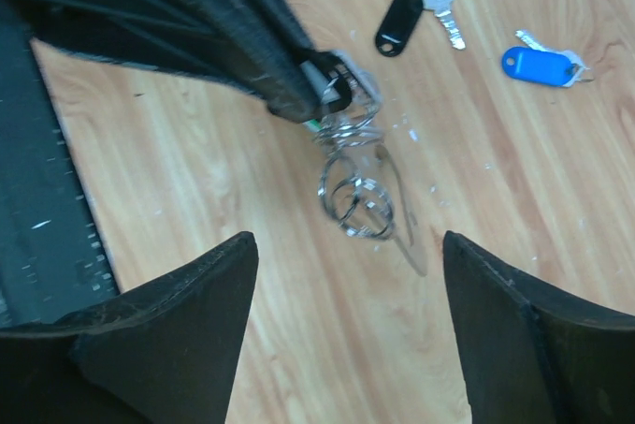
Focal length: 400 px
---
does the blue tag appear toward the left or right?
right
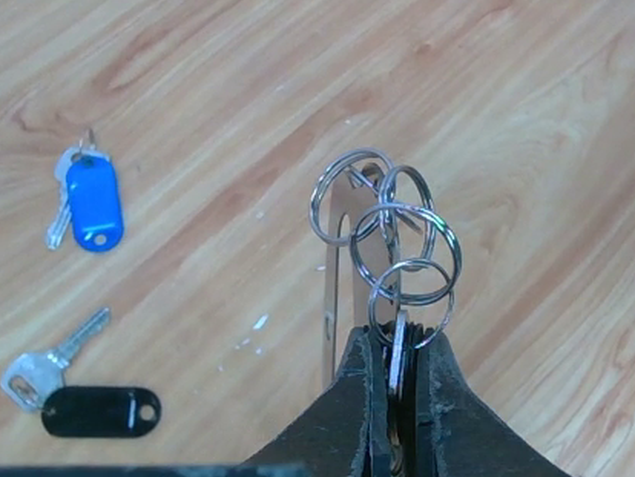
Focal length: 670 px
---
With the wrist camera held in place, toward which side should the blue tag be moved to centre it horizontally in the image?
right
